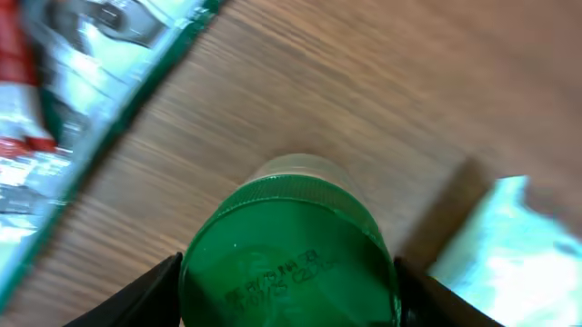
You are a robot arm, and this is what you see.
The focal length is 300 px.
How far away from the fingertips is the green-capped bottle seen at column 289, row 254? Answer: 1.7 centimeters
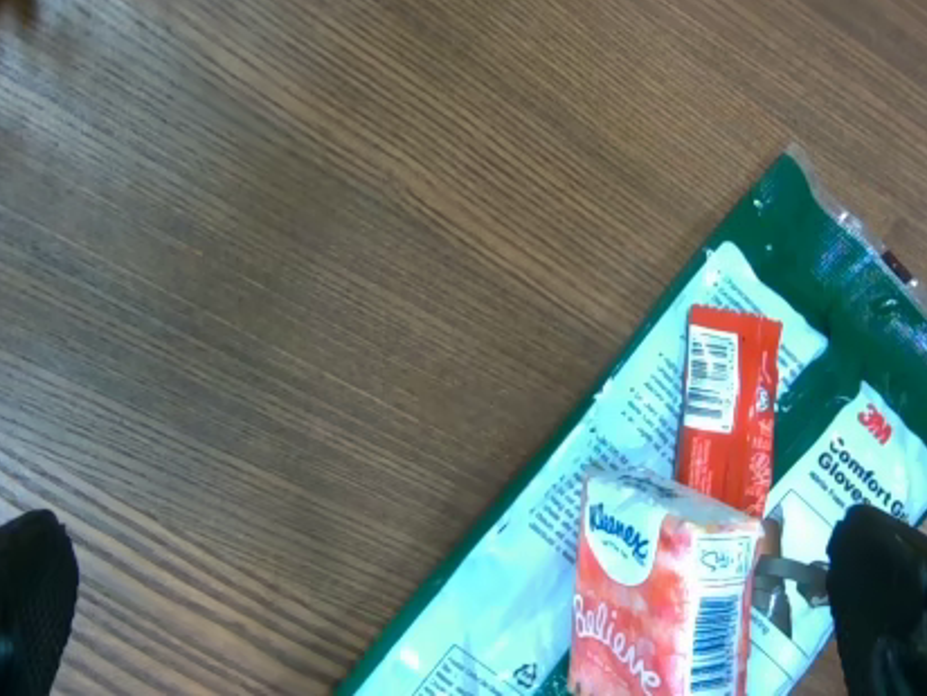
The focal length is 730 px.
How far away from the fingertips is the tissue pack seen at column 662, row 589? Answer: 11.9 centimeters
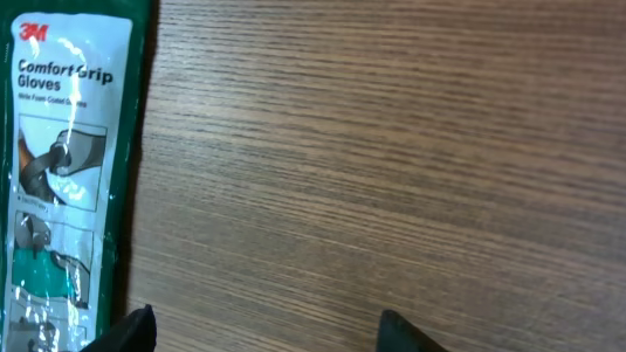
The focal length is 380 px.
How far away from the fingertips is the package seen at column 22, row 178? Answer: 15.1 centimeters
